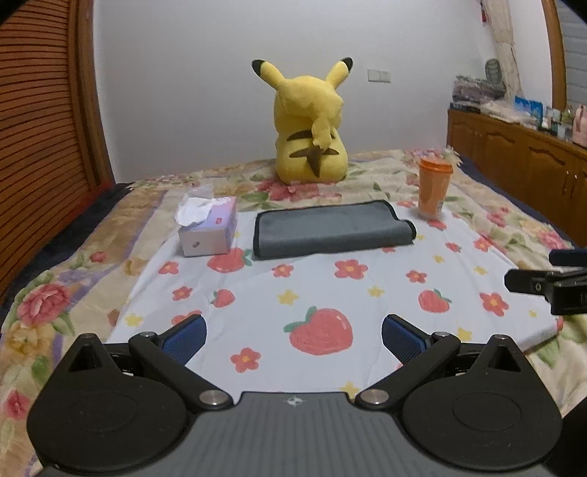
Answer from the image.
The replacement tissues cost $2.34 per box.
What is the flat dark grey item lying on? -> The white strawberry-print cloth.
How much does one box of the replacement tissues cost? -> One box costs $2.34.
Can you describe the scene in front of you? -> I'm looking at a surface covered with floral fabric and a white cloth printed with strawberries and flowers. On it are a yellow plush toy, a tissue box, a flat dark grey item and an orange cup. There is slatted wood on the left, a wooden cabinet with clutter on top on the right, and my dark gripper fingers are in the foreground.
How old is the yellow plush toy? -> I can't tell its age from here.
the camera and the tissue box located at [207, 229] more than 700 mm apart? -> nope
